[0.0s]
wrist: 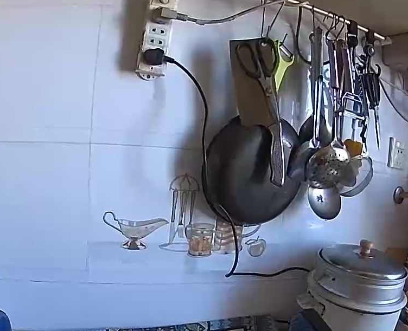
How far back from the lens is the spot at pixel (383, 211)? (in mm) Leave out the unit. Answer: 890
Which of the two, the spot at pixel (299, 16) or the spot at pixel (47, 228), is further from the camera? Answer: spot at pixel (299, 16)
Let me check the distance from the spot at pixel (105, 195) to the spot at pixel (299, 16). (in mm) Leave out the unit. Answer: 601
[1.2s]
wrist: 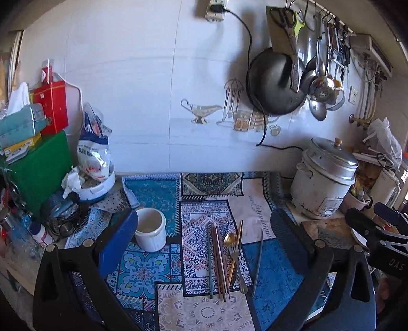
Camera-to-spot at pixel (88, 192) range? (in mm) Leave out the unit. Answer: 392
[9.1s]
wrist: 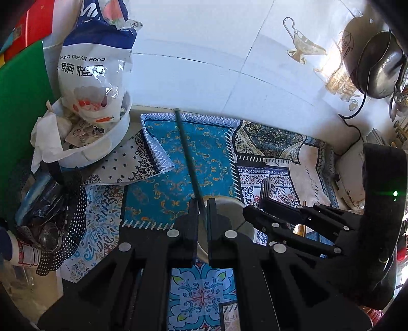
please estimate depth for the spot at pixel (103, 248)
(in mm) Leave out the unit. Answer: 190
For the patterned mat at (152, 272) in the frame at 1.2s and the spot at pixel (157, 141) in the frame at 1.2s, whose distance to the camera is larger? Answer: spot at pixel (157, 141) in the frame at 1.2s
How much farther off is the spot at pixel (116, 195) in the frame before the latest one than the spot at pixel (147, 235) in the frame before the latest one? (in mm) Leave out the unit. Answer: 197
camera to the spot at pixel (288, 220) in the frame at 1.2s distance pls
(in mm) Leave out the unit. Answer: 91
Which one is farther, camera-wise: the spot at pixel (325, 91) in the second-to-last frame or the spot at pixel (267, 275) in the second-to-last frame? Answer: spot at pixel (325, 91) in the second-to-last frame
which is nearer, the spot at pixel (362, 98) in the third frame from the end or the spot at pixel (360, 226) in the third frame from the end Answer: spot at pixel (362, 98) in the third frame from the end
